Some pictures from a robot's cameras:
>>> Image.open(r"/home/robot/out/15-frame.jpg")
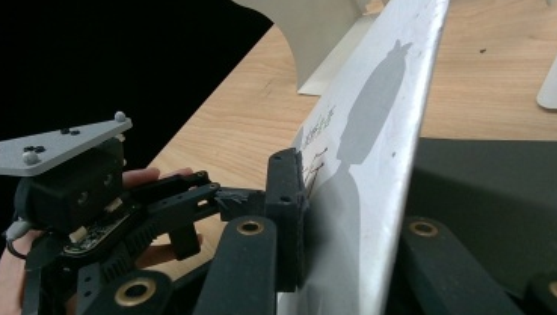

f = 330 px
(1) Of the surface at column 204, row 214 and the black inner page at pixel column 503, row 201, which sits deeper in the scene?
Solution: surface at column 204, row 214
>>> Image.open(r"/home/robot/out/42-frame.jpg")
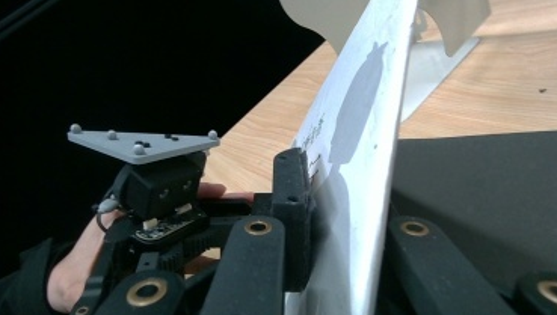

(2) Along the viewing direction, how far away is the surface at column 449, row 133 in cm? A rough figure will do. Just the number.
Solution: 26
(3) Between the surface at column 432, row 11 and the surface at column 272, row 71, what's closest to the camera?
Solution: surface at column 432, row 11
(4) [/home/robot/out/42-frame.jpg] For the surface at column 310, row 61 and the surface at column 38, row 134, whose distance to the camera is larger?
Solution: surface at column 38, row 134
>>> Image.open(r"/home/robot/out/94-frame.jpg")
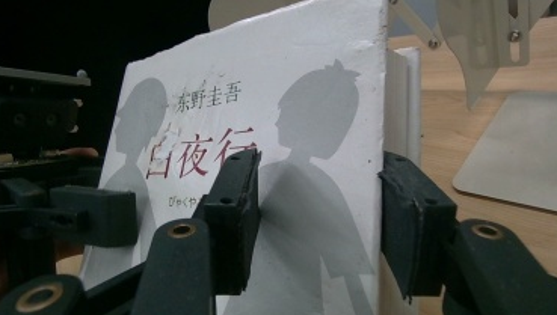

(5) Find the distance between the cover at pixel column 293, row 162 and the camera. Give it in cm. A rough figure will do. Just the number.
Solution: 10
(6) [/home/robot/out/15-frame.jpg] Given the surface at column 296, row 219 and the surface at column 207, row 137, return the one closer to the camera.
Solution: surface at column 296, row 219
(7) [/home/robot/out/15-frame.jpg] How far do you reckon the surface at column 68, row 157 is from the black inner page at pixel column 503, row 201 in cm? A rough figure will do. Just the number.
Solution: 21
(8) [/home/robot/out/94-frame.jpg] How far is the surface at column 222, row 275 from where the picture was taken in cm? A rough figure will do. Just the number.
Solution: 8
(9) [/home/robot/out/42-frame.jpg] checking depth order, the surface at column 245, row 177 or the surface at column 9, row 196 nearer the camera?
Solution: surface at column 245, row 177
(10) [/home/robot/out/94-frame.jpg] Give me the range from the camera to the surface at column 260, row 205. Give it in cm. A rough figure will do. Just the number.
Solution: 11
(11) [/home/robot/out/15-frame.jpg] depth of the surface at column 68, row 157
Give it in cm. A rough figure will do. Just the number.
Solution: 16
